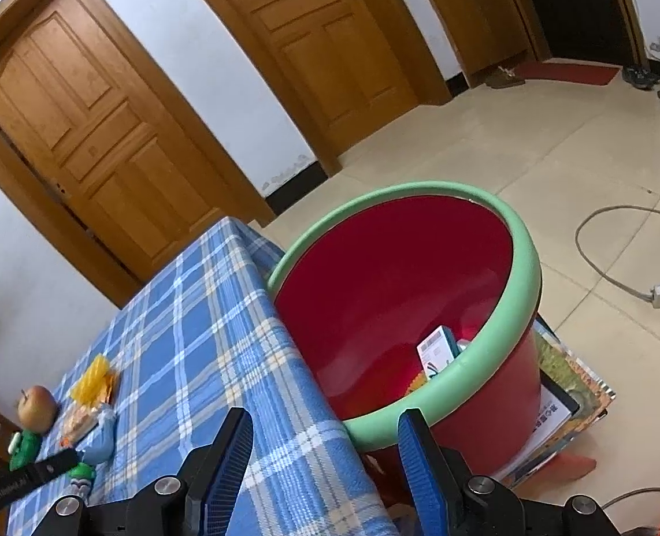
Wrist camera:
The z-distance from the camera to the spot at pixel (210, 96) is 152 cm.
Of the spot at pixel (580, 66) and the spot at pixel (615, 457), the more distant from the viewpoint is the spot at pixel (580, 66).
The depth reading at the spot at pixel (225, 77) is 151 cm.
